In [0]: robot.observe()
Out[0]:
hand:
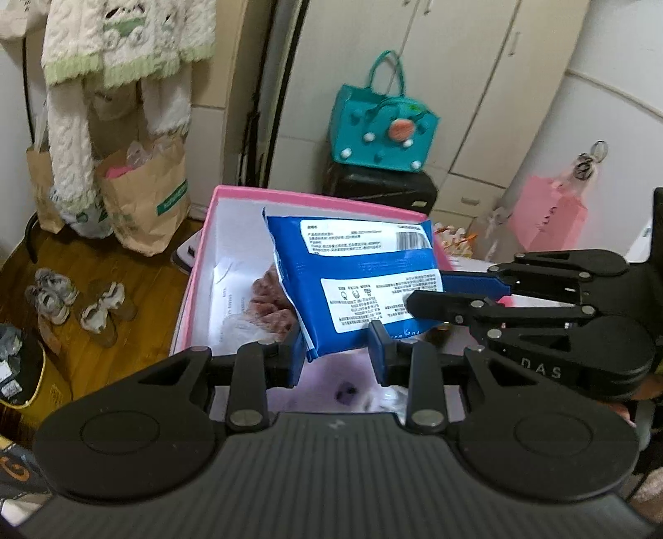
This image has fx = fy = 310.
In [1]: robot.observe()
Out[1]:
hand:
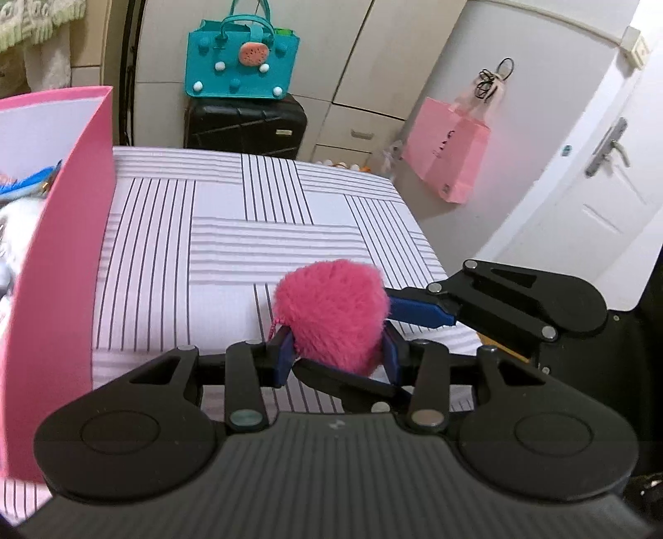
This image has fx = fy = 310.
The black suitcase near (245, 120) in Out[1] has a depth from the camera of 76.4 centimeters.
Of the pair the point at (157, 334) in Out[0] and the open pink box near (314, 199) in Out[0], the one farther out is the point at (157, 334) in Out[0].
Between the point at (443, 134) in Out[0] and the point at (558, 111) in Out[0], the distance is 56.0 centimeters.
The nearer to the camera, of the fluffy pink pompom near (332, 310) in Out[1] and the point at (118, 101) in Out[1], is the fluffy pink pompom near (332, 310) in Out[1].
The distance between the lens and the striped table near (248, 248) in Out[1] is 27.1 centimeters.
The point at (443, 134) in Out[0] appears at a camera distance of 102.5 centimeters.
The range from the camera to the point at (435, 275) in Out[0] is 19.3 centimeters.
